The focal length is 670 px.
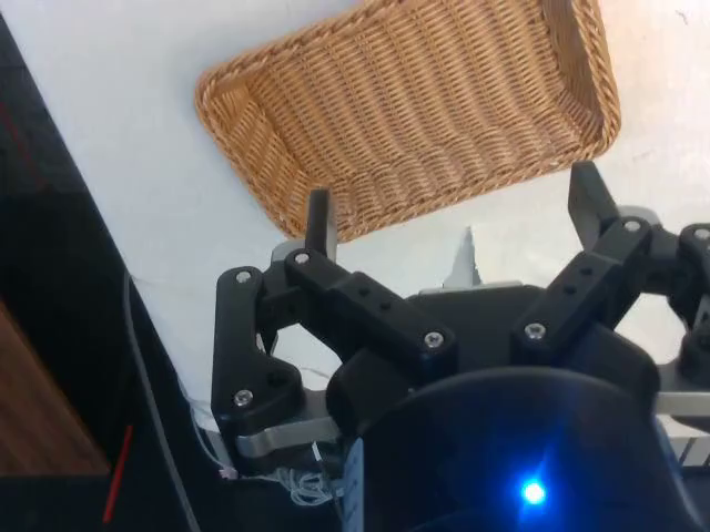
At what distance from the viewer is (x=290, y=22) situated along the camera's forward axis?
53.6 centimetres

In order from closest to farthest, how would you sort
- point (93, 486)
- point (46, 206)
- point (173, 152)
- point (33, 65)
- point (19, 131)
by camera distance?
point (33, 65) < point (173, 152) < point (93, 486) < point (19, 131) < point (46, 206)

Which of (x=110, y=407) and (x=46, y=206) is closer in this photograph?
(x=110, y=407)

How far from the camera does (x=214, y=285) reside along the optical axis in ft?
2.488

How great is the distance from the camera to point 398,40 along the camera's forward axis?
530 mm

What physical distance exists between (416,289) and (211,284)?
23.0 cm

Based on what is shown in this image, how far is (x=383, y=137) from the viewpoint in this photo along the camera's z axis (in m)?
0.594

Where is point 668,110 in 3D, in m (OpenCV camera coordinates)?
(0.268, -0.145, 0.587)

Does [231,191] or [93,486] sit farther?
[93,486]

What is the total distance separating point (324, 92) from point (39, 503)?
0.933 metres

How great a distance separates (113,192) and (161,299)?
6.25 inches

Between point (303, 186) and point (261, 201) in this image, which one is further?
point (303, 186)

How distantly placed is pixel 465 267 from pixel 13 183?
4.313 ft

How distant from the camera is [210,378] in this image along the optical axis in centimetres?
89.2

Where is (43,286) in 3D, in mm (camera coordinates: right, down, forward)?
(-732, 19, 1588)

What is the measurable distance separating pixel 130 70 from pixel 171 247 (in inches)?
8.06

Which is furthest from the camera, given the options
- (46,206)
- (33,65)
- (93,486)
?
(46,206)

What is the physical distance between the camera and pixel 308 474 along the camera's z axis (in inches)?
39.79

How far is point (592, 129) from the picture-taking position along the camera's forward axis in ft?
1.759

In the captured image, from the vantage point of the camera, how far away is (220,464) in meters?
1.074

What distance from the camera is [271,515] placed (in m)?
1.118

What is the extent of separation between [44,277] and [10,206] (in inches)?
9.32

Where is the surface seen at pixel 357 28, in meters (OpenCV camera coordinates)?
(0.000, -0.175, 0.475)
